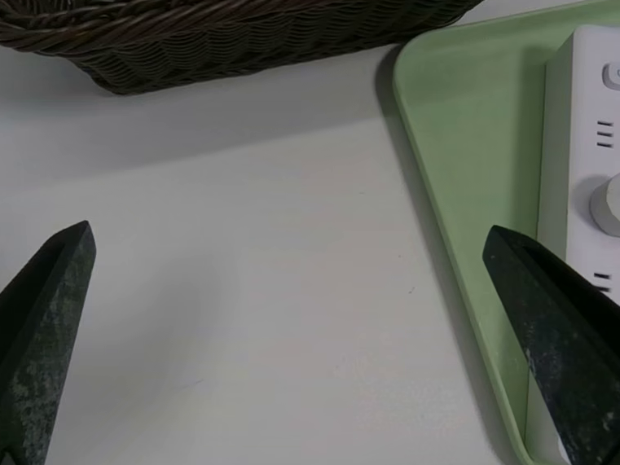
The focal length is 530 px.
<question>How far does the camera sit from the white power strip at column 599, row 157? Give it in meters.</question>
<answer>0.288m</answer>
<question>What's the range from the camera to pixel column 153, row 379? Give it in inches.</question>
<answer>10.3in</answer>
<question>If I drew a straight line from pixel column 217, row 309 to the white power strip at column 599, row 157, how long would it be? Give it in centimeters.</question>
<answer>21.2cm</answer>
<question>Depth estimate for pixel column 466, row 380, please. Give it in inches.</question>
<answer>10.9in</answer>
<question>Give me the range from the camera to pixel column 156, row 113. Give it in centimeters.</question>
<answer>31.5cm</answer>
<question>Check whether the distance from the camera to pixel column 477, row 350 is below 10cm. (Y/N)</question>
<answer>N</answer>
